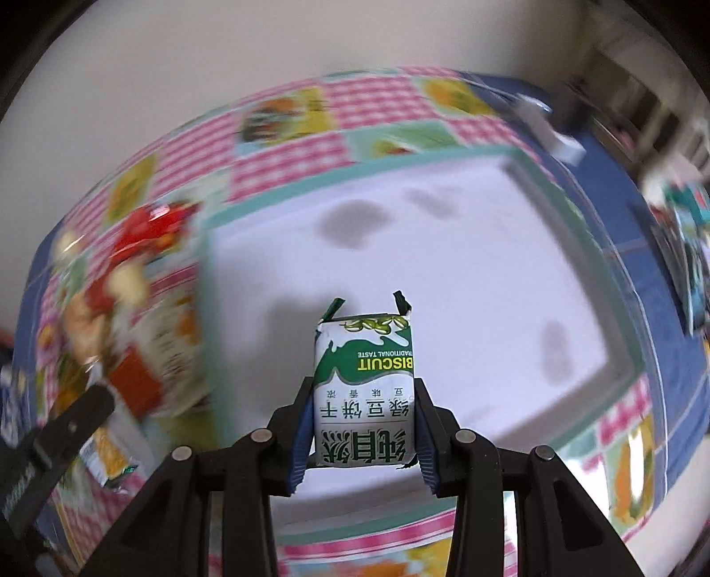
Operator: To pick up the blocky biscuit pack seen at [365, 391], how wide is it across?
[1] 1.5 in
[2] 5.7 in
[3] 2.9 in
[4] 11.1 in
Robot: 1
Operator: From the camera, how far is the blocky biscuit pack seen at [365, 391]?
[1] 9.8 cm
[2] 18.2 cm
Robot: 1
